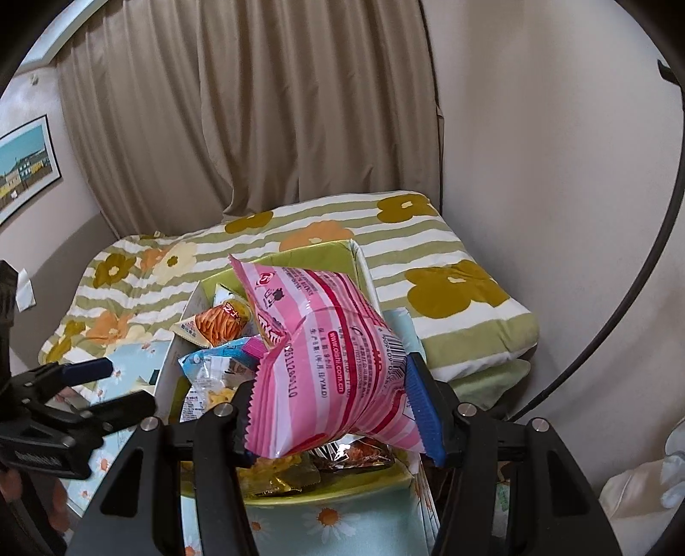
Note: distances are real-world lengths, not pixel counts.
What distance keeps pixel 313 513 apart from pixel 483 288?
1.931 feet

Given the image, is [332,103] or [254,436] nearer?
[254,436]

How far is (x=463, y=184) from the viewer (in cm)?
100.3

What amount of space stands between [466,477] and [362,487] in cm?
12.7

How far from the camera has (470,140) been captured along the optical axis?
825mm

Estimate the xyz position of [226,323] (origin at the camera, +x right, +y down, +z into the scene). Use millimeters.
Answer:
(-145, 37, 304)

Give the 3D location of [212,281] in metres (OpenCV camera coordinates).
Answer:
(-0.200, -0.019, 0.371)

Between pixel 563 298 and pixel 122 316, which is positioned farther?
pixel 122 316

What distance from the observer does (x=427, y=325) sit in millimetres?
554

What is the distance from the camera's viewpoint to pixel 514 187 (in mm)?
643

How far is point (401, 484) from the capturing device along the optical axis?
14.3 centimetres

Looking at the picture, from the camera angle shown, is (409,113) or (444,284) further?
(409,113)

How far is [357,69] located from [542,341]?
136.4 cm

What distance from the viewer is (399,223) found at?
0.985 metres

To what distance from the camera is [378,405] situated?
0.355 ft

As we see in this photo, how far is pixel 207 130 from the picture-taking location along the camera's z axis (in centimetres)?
96.6

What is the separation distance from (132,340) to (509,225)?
4.538ft

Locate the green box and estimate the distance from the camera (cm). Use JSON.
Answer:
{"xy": [300, 257], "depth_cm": 38.1}

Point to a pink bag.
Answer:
[325, 363]
